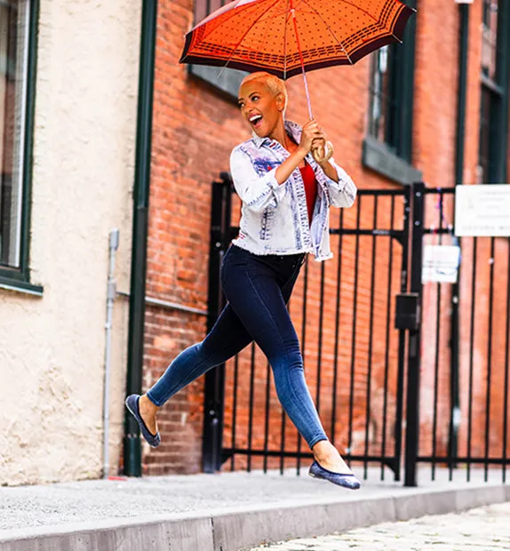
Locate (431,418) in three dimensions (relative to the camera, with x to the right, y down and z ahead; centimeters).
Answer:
(191, 155, 2378)

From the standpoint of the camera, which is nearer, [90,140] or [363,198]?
[90,140]

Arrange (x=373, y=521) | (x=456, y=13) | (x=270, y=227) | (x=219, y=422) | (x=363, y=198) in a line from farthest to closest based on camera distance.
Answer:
(x=456, y=13)
(x=363, y=198)
(x=219, y=422)
(x=373, y=521)
(x=270, y=227)

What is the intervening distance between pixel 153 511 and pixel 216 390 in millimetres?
5969

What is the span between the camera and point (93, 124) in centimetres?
1405

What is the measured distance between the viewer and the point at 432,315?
78.2ft

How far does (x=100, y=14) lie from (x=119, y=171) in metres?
1.06

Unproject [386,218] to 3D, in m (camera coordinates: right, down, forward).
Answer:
(1.30, -0.57, 21.75)

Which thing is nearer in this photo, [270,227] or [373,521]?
[270,227]

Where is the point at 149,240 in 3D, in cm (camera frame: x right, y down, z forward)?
(-71, -24, 1489)

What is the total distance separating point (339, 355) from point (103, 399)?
5.99 m

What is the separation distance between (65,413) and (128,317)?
4.11ft

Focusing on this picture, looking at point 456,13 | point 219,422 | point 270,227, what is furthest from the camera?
point 456,13

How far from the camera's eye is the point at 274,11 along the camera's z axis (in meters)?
10.4

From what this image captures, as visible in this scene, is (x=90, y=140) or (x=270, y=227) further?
(x=90, y=140)

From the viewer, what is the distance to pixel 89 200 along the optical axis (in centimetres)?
1393

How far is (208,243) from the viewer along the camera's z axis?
16.4 m

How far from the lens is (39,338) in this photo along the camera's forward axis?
13.0 metres

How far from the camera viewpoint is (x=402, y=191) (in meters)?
16.1

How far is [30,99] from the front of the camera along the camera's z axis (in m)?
13.2

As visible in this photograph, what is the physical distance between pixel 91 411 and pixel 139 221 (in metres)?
1.40

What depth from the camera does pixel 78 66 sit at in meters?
13.8

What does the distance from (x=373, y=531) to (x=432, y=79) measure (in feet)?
40.2
